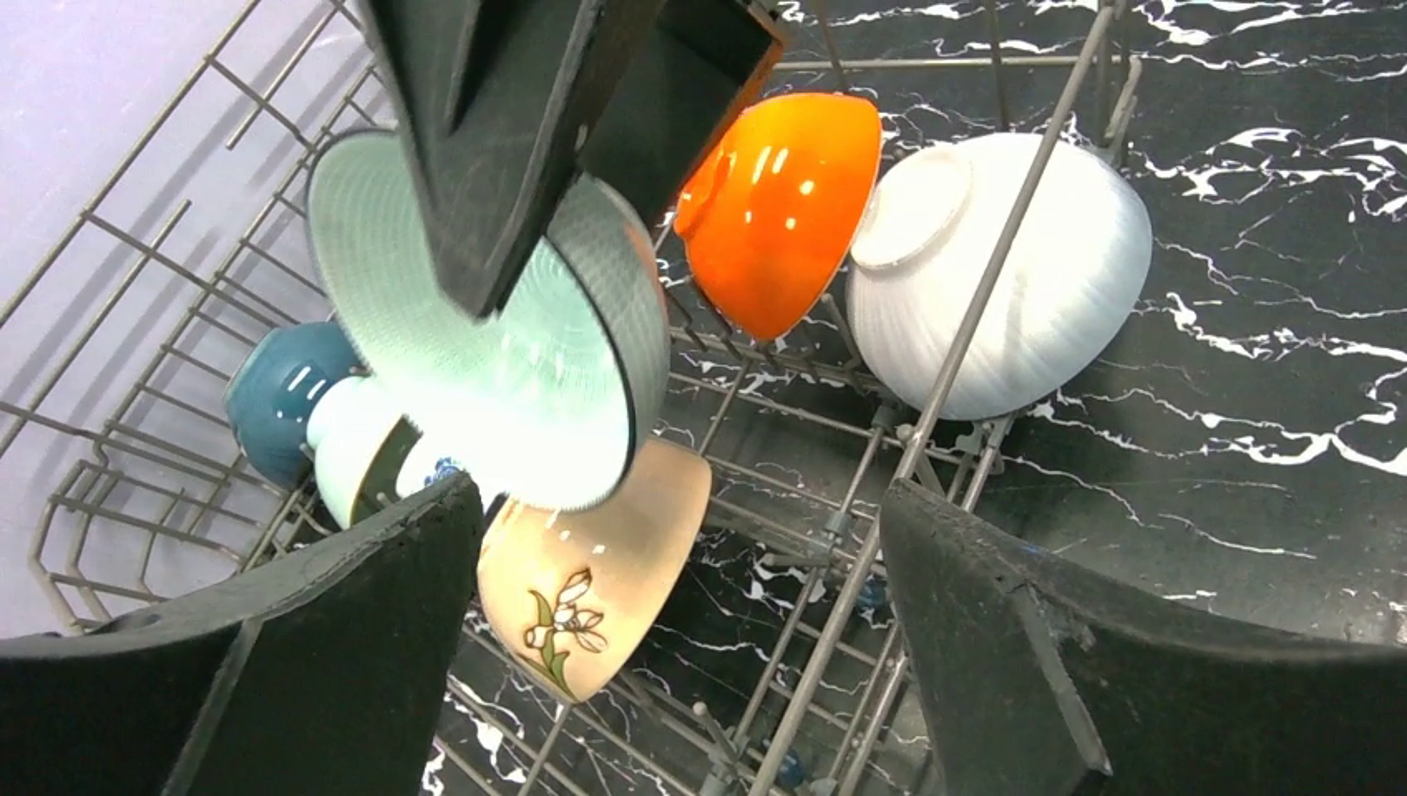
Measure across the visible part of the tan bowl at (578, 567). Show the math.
Real size ≈ 10.2 cm
Edges: (514, 655), (665, 441)
Apparent size = sqrt((665 - 514)^2 + (655 - 441)^2) = 262 px
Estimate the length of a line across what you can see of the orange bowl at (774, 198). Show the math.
Real size ≈ 10.6 cm
Edges: (709, 297), (861, 98)
Apparent size = sqrt((861 - 709)^2 + (297 - 98)^2) = 250 px
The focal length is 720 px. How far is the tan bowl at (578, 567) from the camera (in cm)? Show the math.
Distance from the camera = focal length * real size / apparent size = 720 * 10.2 / 262 = 28.0 cm
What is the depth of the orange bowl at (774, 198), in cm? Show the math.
Distance from the camera = focal length * real size / apparent size = 720 * 10.6 / 250 = 30.5 cm
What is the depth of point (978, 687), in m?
0.100
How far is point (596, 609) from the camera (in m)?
0.256
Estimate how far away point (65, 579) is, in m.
0.409
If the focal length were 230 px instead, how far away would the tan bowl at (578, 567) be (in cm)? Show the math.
Distance from the camera = focal length * real size / apparent size = 230 * 10.2 / 262 = 9.0 cm
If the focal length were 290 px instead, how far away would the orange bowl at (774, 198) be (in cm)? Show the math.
Distance from the camera = focal length * real size / apparent size = 290 * 10.6 / 250 = 12.3 cm
